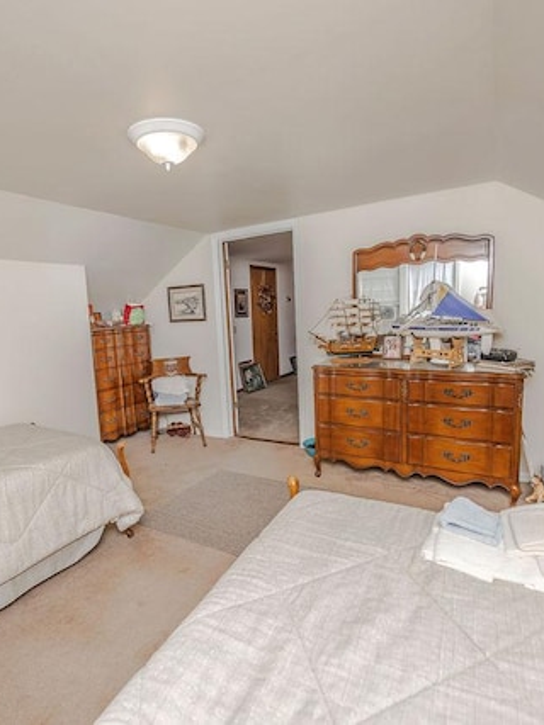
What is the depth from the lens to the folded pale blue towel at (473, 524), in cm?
136.5
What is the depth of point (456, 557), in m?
1.243
